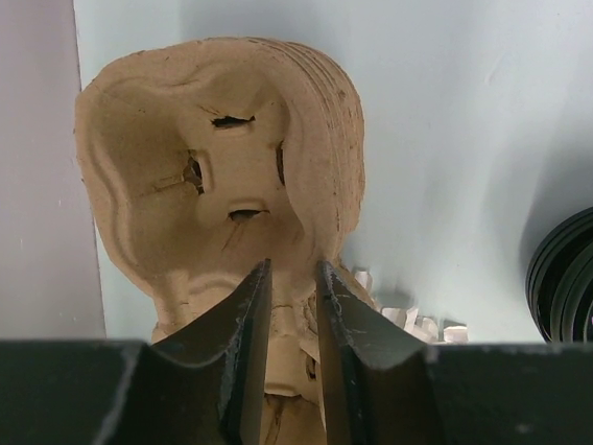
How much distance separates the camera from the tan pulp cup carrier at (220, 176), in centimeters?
19.6 cm

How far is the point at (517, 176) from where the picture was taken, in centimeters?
21.8 cm

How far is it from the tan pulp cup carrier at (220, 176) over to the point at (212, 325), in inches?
4.7 in

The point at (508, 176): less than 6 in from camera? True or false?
false

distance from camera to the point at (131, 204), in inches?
6.9 in

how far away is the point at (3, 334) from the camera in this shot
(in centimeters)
31.6 cm

